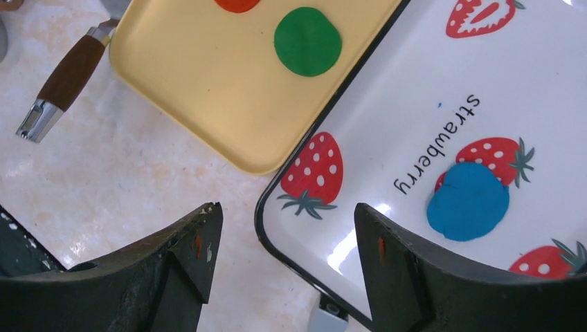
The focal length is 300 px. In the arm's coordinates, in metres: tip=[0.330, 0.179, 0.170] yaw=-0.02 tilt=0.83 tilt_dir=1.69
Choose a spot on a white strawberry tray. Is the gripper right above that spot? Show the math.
White strawberry tray: at (465, 93)
Spot straight below the gripper: (309, 181)
Gap right in the image ≈ 0.141 m
Gap up in the image ≈ 0.084 m
Image right, in the arm's axes = (cos(yaw), sin(yaw)) = (cos(-0.02), sin(-0.02)) = (1.000, -0.020)
Image up, in the arm's axes = (-sin(yaw), cos(yaw)) = (0.020, 1.000)
Move = gap right · image right + gap up · image up = 0.141 · (1.000, -0.020) + 0.084 · (0.020, 1.000) = (0.143, 0.081) m
New position = tip + move = (0.330, 0.179) + (0.143, 0.081) = (0.473, 0.260) m
Distance to move = √(0.143² + 0.081²) = 0.164 m
Lined up (within 0.02 m)? 0.164 ≥ 0.02, so no
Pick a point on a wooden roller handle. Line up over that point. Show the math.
Wooden roller handle: at (70, 76)
Spot straight below the gripper: (309, 181)
Gap right in the image ≈ -0.217 m
Gap up in the image ≈ 0.097 m
Image right, in the arm's axes = (cos(yaw), sin(yaw)) = (cos(-0.02), sin(-0.02)) = (1.000, -0.020)
Image up, in the arm's axes = (-sin(yaw), cos(yaw)) = (0.020, 1.000)
Move = gap right · image right + gap up · image up = -0.217 · (1.000, -0.020) + 0.097 · (0.020, 1.000) = (-0.215, 0.101) m
New position = tip + move = (0.330, 0.179) + (-0.215, 0.101) = (0.115, 0.280) m
Distance to move = √((-0.215)² + 0.101²) = 0.238 m
Lined up before moving (within 0.02 m)? 0.238 ≥ 0.02, so no
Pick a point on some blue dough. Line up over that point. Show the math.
Blue dough: at (469, 203)
Spot straight below the gripper: (309, 181)
Gap right in the image ≈ 0.145 m
Gap up in the image ≈ -0.016 m
Image right, in the arm's axes = (cos(yaw), sin(yaw)) = (cos(-0.02), sin(-0.02)) = (1.000, -0.020)
Image up, in the arm's axes = (-sin(yaw), cos(yaw)) = (0.020, 1.000)
Move = gap right · image right + gap up · image up = 0.145 · (1.000, -0.020) + (-0.016) · (0.020, 1.000) = (0.145, -0.019) m
New position = tip + move = (0.330, 0.179) + (0.145, -0.019) = (0.475, 0.160) m
Distance to move = √(0.145² + (-0.019)²) = 0.146 m
Lined up before moving (within 0.02 m)? 0.146 ≥ 0.02, so no
